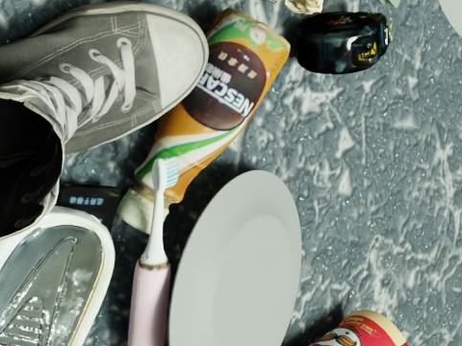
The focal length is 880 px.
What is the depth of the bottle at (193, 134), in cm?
62.9
